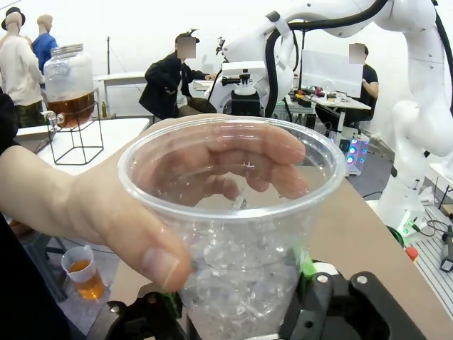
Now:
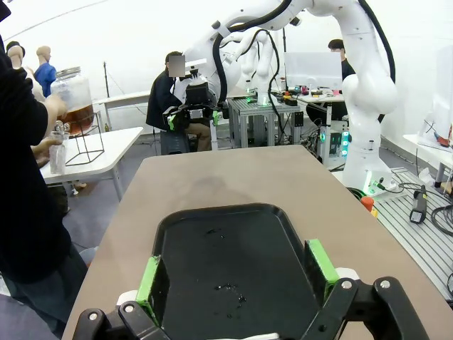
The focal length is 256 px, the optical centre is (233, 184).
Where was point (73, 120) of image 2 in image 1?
[68, 111]
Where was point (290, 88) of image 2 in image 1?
[302, 87]
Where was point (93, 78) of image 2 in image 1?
[95, 52]
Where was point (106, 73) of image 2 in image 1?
[109, 49]
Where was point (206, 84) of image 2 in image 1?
[257, 95]
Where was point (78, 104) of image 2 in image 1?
[77, 91]
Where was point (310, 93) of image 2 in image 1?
[326, 96]
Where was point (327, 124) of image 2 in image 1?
[339, 130]
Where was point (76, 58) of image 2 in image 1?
[79, 30]
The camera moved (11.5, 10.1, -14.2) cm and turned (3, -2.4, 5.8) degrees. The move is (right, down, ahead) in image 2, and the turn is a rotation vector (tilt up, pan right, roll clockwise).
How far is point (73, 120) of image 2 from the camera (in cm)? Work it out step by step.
Same point in image 1: (68, 111)
Lens distortion: too large to triangulate
Estimated depth ≈ 79.0 cm
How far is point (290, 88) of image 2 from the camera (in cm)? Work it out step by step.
Same point in image 1: (302, 87)
Lens distortion: too large to triangulate
Estimated depth ≈ 270.0 cm
